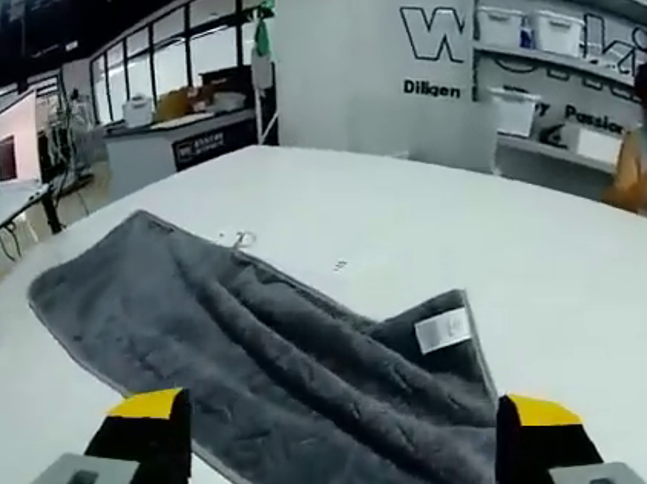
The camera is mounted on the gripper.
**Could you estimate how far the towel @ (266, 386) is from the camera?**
approx. 26.4 centimetres

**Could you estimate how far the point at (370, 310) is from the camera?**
approx. 37.0 centimetres

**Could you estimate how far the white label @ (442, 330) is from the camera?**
approx. 27.8 centimetres

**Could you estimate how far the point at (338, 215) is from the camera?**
approx. 59.8 centimetres

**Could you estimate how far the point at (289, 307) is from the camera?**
approx. 33.7 centimetres

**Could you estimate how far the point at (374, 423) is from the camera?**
approx. 21.6 centimetres

